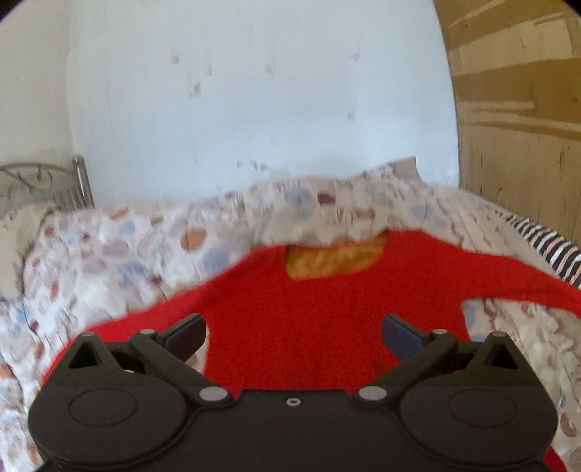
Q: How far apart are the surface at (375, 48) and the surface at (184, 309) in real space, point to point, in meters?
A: 1.461 meters
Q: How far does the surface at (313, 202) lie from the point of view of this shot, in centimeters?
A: 59.6 centimeters
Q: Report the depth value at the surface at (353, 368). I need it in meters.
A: 0.264 meters
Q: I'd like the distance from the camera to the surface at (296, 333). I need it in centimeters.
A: 33.0 centimeters
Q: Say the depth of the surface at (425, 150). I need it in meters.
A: 1.277 meters
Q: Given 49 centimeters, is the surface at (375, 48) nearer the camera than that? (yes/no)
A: no
